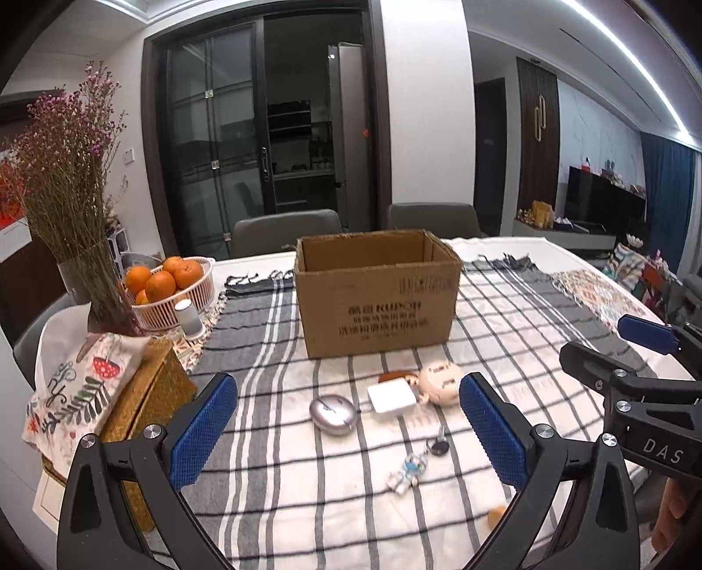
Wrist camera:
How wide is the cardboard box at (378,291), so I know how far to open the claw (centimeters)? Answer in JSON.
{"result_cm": 22.4}
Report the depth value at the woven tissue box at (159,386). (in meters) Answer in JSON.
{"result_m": 0.261}
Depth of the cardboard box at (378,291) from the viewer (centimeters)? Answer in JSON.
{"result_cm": 35.4}
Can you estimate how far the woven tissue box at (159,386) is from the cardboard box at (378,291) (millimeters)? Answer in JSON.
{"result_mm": 312}
